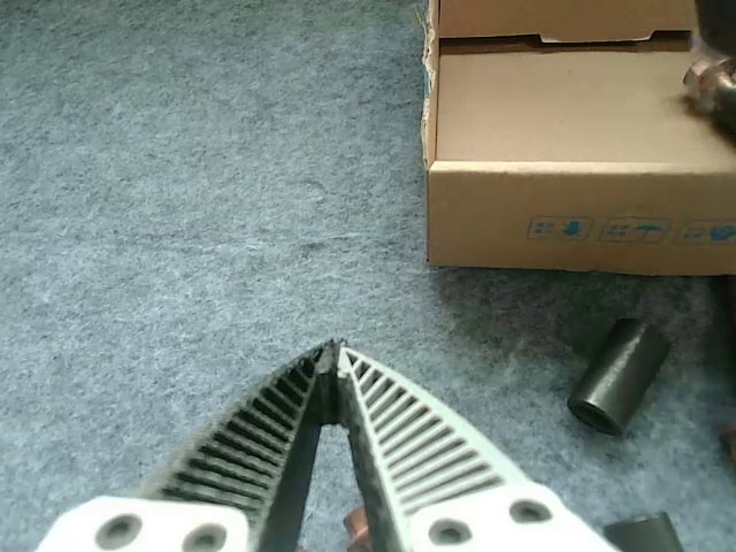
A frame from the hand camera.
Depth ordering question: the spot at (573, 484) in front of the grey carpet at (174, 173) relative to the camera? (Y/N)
Y.
